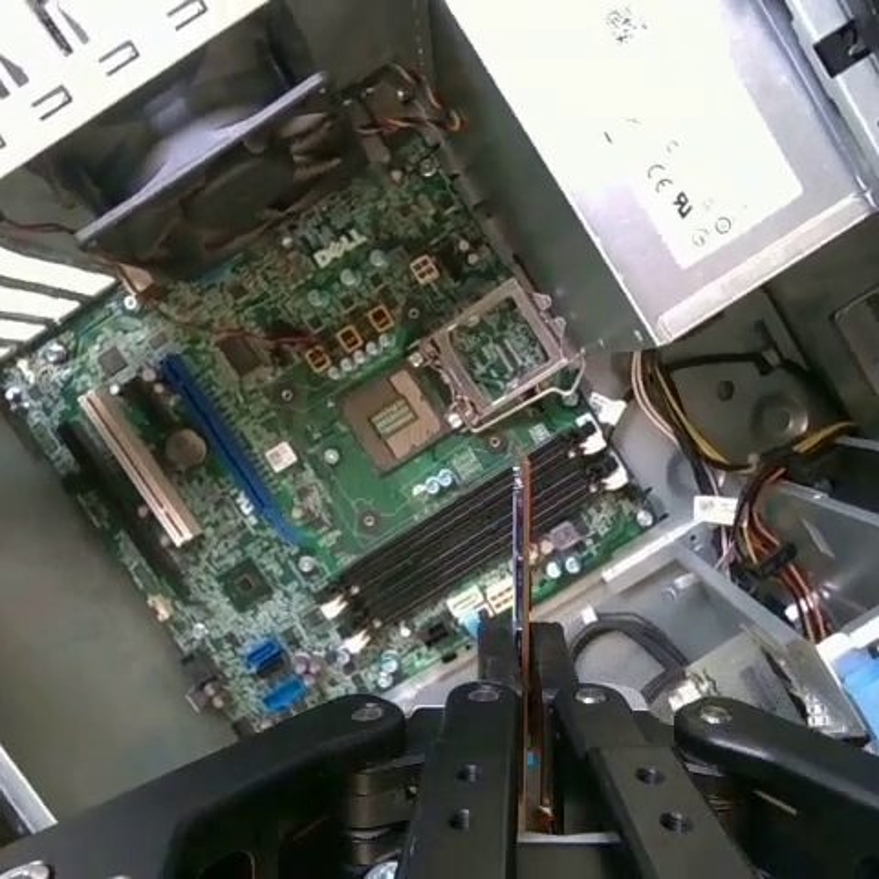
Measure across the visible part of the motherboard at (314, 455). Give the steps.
Physical size ≈ 24.5 cm
Edges: (130, 571), (547, 310)
Size in the image = √((547 - 130)² + (571 - 310)²) = 492 px
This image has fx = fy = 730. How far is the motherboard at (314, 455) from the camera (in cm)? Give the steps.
Depth = focal length × physical size / size in the image = 730 × 24.5 / 492 = 36.4 cm
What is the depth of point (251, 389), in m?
0.357
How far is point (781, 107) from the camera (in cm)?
21.0
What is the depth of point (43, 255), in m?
0.283
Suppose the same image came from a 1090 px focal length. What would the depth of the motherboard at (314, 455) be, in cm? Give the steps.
Depth = focal length × physical size / size in the image = 1090 × 24.5 / 492 = 54.3 cm
